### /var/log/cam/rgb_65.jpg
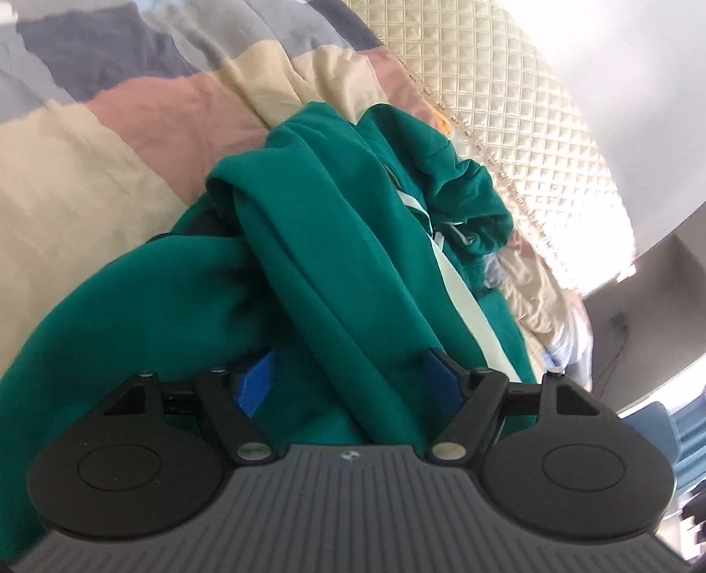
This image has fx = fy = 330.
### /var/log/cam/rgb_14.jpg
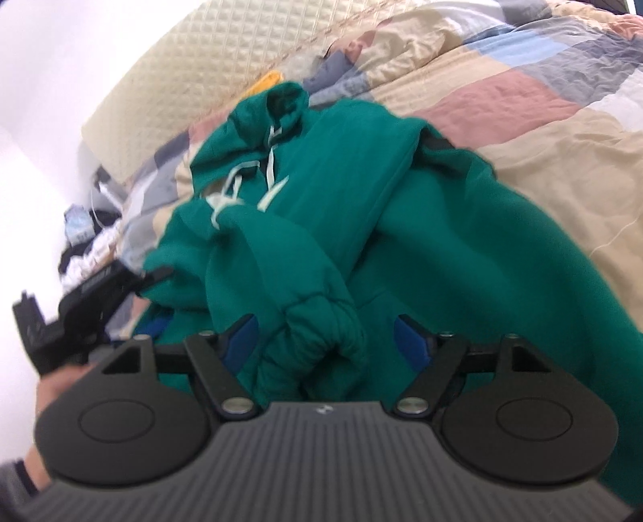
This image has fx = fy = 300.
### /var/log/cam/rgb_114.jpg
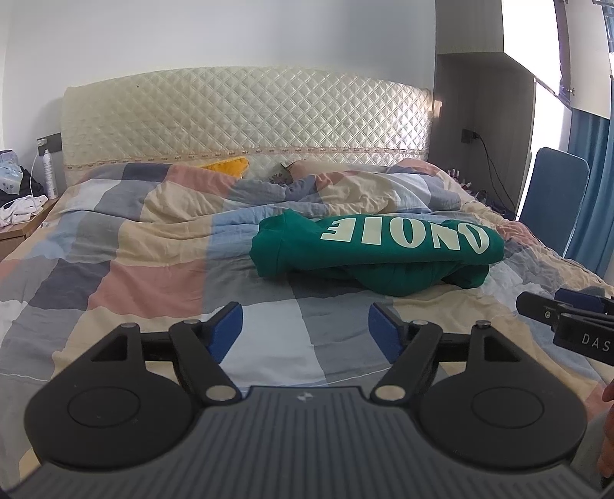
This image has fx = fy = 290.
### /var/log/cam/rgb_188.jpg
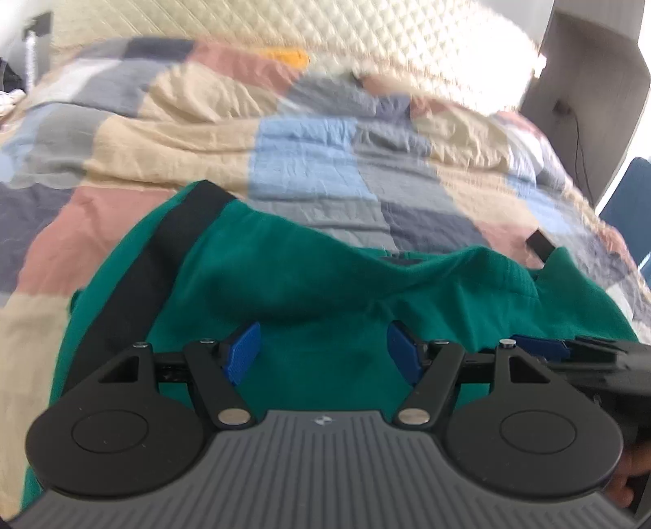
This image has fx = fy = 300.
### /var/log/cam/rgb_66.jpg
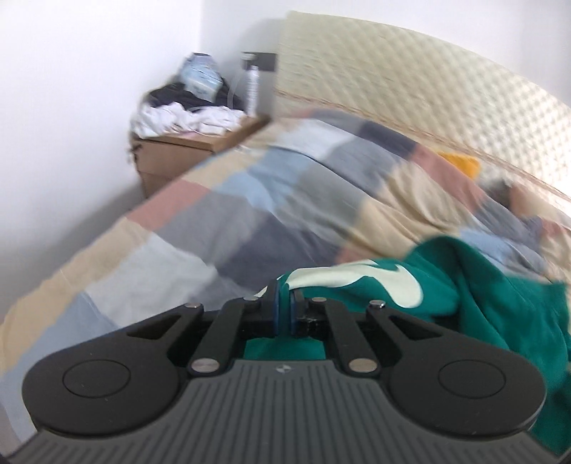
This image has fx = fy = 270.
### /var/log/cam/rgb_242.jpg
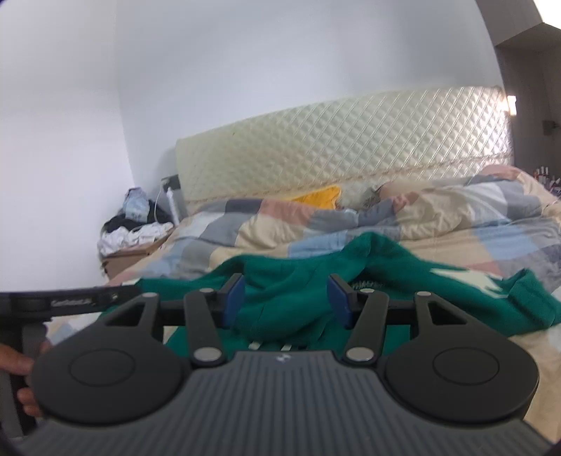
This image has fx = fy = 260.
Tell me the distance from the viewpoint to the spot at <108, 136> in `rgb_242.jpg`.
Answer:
1347 mm
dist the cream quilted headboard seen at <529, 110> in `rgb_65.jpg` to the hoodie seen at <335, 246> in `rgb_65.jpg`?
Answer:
945 mm
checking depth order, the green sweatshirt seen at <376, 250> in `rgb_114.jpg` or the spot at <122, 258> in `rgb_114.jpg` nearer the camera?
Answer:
the green sweatshirt seen at <376, 250> in `rgb_114.jpg`
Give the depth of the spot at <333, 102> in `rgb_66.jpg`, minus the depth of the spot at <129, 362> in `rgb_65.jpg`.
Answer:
821 mm
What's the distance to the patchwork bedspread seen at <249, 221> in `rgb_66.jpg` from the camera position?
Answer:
531 mm
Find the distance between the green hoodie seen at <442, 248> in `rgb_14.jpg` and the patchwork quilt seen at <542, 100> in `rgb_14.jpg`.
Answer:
296 mm
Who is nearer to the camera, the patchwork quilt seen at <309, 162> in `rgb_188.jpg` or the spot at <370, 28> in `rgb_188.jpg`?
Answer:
the patchwork quilt seen at <309, 162> in `rgb_188.jpg`
